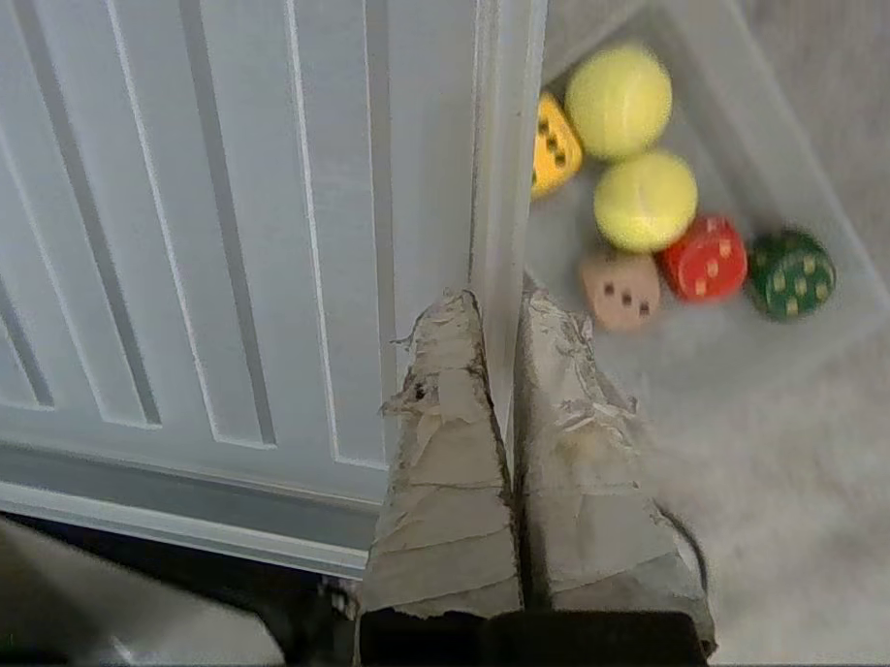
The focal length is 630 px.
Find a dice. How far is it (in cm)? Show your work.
Pixel: (705, 256)
Edges: (675, 294), (738, 234)
Apparent span = sqrt((738 - 675)^2 + (294 - 234)^2) = 87 px
Actual span: about 5.5 cm
Distance = focal length * actual span / apparent span = 630 * 5.5 / 87 = 39.8 cm
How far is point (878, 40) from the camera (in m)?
0.402
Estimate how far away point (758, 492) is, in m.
0.553
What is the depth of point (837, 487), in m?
0.550
